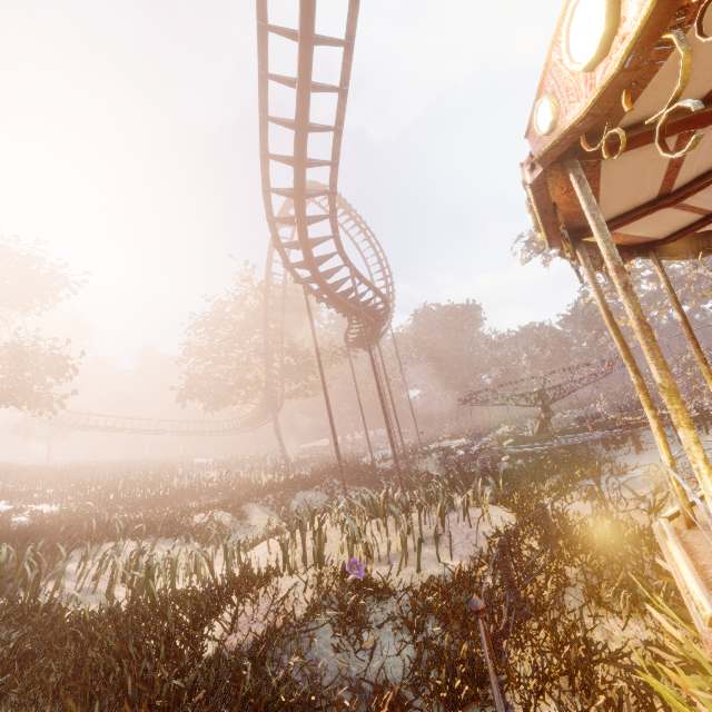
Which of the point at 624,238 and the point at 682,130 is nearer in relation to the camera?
the point at 682,130

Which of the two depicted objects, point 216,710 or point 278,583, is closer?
point 216,710

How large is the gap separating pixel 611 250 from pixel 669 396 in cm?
111

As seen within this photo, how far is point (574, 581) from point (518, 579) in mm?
1244

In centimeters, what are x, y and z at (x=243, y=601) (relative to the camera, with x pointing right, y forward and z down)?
(-193, 609, 419)

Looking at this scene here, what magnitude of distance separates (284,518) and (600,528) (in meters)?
14.7

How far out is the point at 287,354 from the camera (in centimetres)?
3056

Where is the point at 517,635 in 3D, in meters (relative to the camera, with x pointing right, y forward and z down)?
(2.38, 5.23, 4.11)

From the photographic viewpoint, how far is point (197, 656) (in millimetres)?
4707

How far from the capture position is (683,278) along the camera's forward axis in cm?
5222

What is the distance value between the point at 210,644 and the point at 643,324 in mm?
6575

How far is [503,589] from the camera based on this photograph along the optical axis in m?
6.16

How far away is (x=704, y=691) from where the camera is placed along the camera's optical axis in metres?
2.87

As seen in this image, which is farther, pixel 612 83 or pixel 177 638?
pixel 177 638

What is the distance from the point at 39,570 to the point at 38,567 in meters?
0.05

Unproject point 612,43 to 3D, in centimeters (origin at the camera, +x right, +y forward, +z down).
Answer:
(137, 190, -167)

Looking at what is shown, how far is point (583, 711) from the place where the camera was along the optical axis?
3.84m

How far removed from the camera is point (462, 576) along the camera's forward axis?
6980 mm

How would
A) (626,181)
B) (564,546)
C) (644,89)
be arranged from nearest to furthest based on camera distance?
(644,89), (626,181), (564,546)

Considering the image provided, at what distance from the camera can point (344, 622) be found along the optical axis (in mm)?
5332

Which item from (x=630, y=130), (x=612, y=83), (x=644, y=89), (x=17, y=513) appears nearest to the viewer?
(x=612, y=83)

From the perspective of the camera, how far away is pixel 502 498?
11945mm

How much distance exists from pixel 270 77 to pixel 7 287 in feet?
68.7
